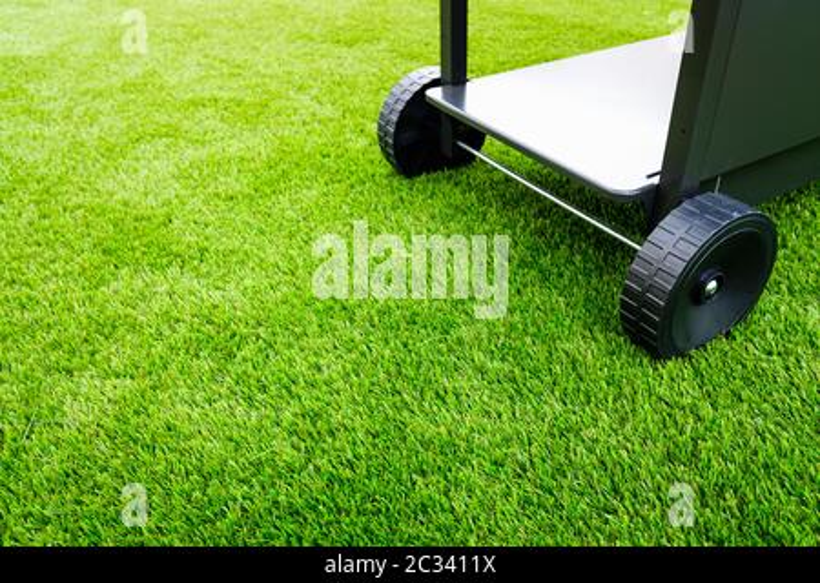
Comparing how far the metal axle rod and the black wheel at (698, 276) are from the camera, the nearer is the black wheel.
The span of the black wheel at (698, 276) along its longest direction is 0.6 ft.
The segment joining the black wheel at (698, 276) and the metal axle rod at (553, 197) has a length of 0.9 ft.
